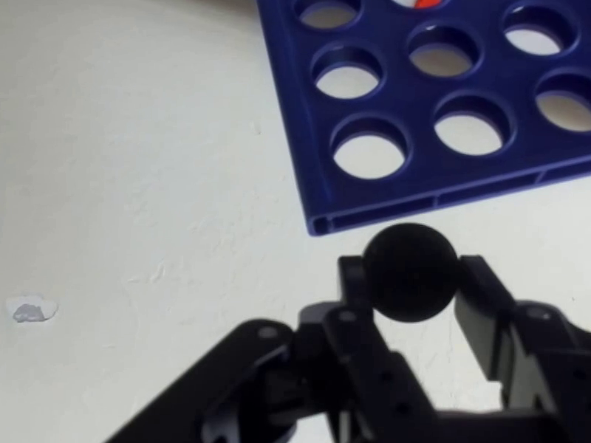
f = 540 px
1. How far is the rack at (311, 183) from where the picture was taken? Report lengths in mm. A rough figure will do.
around 171 millimetres
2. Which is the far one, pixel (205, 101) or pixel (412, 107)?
pixel (205, 101)
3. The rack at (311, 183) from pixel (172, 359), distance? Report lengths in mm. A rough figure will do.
around 179 millimetres
